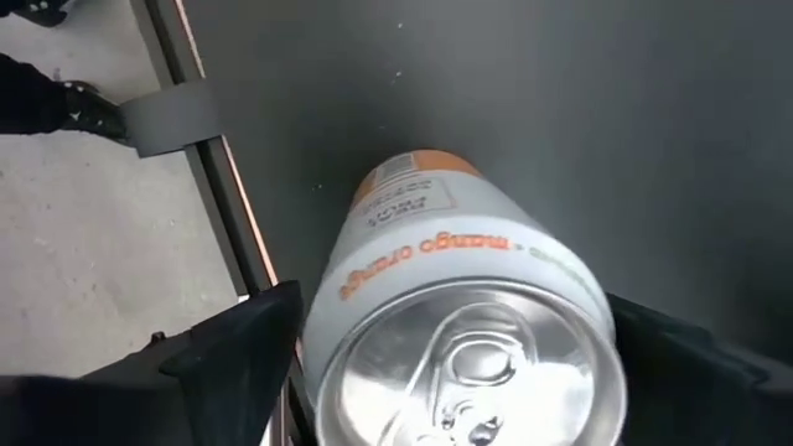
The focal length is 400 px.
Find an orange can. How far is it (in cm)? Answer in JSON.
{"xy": [459, 328], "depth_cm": 7.5}
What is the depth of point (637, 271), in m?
0.203
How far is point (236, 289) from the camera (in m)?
0.210
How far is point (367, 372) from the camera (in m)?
0.079
